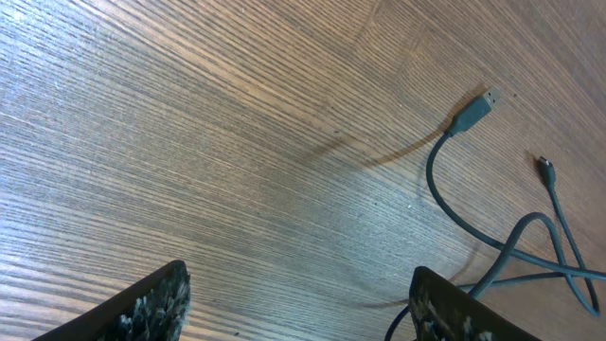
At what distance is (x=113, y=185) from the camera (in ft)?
0.51

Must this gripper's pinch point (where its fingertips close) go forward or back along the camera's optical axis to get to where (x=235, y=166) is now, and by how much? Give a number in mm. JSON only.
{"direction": "forward", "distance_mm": 80}

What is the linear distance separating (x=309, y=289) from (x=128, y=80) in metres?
0.17

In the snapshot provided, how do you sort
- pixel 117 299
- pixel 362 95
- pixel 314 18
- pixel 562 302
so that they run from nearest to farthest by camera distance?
pixel 117 299, pixel 314 18, pixel 362 95, pixel 562 302

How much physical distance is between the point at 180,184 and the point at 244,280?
0.243ft

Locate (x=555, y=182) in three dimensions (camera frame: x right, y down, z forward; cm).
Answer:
(23.5, 1.0, 28.3)

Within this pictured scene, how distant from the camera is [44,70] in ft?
0.45

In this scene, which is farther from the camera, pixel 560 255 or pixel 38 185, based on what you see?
pixel 560 255

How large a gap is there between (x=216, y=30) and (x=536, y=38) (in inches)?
9.47

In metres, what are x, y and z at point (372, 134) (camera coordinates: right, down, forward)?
(0.045, -0.024, 0.203)

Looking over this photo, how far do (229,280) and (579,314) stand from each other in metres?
0.41

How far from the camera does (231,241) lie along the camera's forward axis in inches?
7.28

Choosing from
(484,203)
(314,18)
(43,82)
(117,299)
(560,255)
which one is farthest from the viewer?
(560,255)

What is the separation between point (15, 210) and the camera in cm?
14.4

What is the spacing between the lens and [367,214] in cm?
21.6

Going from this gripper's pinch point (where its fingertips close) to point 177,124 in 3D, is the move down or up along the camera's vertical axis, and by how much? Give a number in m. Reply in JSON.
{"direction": "up", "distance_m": 0.058}

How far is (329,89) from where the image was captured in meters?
0.18

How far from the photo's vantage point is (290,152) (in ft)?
0.61

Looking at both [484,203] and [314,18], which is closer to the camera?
[314,18]

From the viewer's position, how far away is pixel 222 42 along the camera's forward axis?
15.9 centimetres

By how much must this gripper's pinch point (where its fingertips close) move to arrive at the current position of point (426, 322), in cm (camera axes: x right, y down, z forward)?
(3.5, 0.8, -1.0)

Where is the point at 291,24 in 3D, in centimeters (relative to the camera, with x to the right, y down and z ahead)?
(-0.7, -8.2, 16.9)

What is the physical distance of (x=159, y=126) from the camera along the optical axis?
0.516 feet

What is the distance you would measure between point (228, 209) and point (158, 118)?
2.46 inches

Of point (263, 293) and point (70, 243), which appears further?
point (263, 293)

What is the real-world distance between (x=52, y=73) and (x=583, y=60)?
377mm

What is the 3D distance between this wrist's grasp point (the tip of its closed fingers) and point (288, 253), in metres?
0.11
